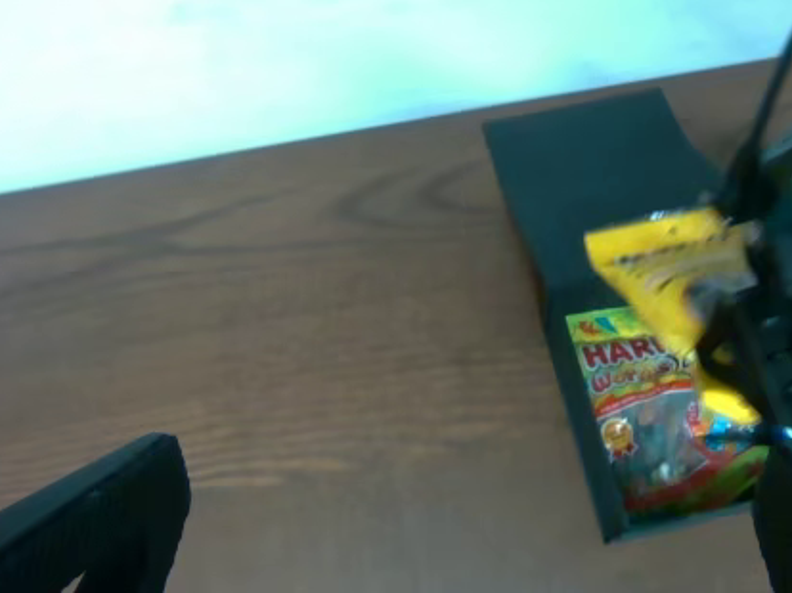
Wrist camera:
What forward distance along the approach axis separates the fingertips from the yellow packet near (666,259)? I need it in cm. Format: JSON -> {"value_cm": 21.2}
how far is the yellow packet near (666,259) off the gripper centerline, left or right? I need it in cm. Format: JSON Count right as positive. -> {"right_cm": 10.3}
